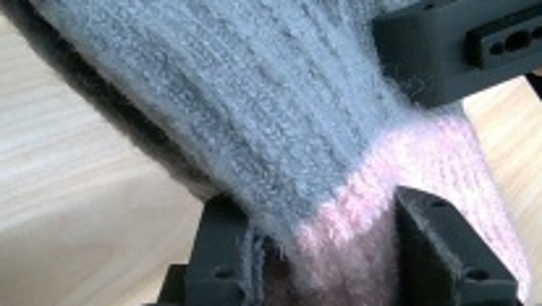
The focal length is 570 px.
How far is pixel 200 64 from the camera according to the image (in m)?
0.084

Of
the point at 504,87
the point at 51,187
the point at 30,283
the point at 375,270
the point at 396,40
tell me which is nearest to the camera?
the point at 375,270

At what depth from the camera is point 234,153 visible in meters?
0.084

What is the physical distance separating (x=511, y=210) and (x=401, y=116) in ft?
1.141

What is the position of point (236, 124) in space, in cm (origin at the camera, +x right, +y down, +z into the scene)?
(-0.5, -0.4, 8.3)

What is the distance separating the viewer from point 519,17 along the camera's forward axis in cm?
12.6

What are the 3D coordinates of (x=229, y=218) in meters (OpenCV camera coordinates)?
(-0.006, 0.010, 0.087)

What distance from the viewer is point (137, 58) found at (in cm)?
8.1

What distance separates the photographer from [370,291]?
87 mm

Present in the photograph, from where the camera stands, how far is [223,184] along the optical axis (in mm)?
85

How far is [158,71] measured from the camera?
8.2 centimetres

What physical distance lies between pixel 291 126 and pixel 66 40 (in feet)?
0.117

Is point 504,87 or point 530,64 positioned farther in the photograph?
point 504,87

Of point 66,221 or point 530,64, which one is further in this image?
point 66,221

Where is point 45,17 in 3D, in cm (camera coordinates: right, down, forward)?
(-3.1, -1.9, 8.1)

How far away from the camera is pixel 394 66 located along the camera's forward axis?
132mm

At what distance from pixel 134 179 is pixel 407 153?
183 mm

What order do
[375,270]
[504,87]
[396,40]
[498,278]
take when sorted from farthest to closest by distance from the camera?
1. [504,87]
2. [396,40]
3. [375,270]
4. [498,278]

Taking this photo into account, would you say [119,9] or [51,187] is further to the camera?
[51,187]

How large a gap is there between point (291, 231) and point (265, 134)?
0.015 meters

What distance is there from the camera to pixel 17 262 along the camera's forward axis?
22.0cm

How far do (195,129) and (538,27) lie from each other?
8.6cm

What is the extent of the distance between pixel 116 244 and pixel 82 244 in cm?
1.5
